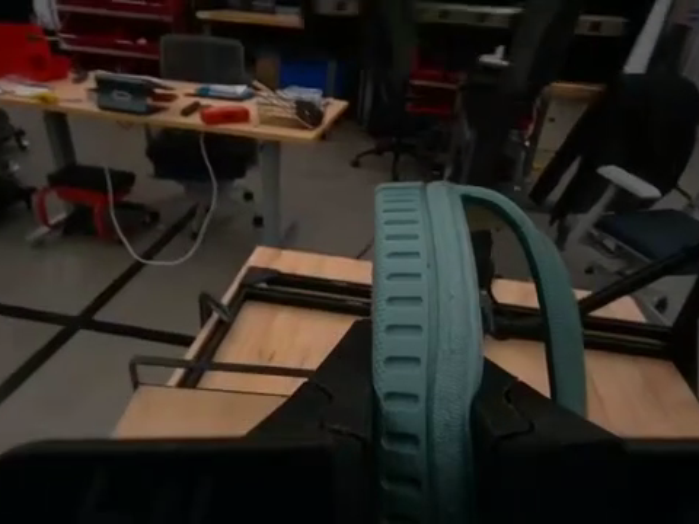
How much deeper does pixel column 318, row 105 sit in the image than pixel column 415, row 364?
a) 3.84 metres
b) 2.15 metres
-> b
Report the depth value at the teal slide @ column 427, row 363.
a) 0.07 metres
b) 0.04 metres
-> a
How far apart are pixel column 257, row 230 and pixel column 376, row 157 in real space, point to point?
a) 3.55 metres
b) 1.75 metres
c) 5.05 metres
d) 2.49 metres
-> b
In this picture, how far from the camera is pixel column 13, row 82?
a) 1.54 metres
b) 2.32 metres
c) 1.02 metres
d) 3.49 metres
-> b
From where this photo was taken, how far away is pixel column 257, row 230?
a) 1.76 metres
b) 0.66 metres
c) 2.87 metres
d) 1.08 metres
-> c
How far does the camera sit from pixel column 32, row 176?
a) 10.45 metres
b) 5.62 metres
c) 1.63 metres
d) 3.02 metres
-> d
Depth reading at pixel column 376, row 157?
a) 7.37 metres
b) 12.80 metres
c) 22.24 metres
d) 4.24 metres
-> d
